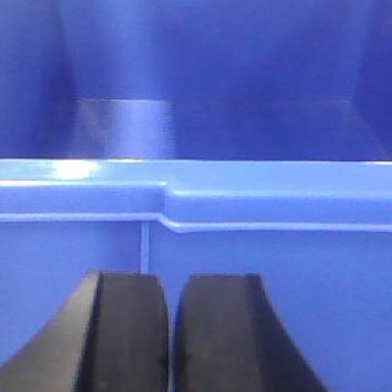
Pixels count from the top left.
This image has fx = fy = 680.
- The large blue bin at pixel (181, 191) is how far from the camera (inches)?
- ~9.0 in
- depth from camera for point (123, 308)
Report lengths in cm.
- ~10.5 cm
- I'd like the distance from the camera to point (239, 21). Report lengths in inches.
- ~25.7 in
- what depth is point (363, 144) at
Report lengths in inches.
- ~24.5 in
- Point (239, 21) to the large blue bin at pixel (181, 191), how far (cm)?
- ~45.9 cm
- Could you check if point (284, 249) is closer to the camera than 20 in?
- yes
